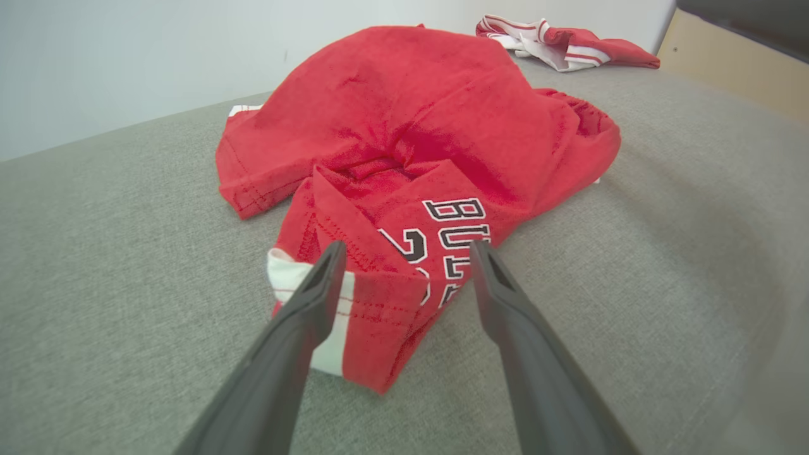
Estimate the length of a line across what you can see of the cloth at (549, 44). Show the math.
Real size ≈ 23.7 cm
Endpoints: (477, 26), (632, 65)
Size in pixels = √((632 − 477)² + (65 − 26)²) = 160 px
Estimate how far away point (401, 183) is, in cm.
17.5
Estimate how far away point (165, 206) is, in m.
0.19
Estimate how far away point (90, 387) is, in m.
0.12
